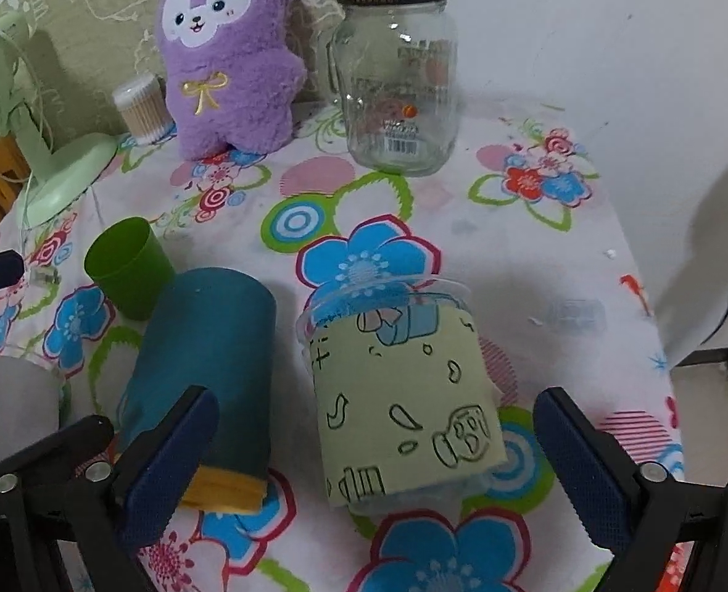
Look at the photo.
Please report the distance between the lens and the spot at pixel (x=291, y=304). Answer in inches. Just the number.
8.4
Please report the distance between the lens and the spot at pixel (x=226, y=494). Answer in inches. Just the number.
4.6
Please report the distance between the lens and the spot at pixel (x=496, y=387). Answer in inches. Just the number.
6.8
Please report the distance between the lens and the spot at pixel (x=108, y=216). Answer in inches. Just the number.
11.6
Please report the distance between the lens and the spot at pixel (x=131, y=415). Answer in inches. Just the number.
4.9
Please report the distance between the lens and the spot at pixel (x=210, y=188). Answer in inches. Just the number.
11.5
